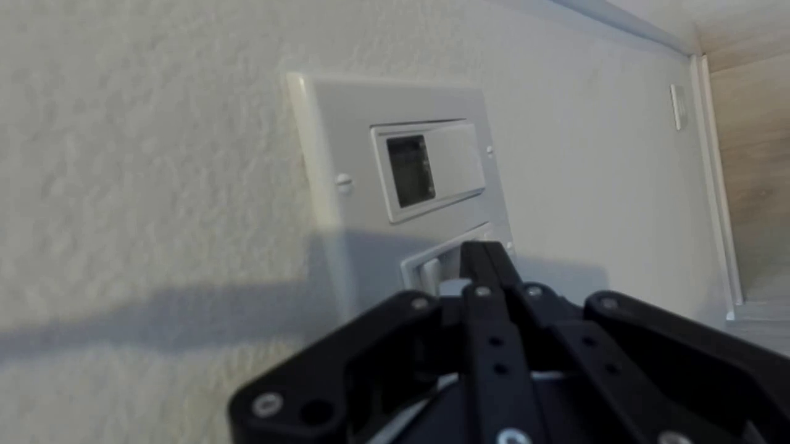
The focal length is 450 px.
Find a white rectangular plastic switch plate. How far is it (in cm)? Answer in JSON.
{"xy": [382, 227], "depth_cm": 14.6}
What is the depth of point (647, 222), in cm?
48.8
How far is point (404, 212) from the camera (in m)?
0.155
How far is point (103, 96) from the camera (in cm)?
9.5
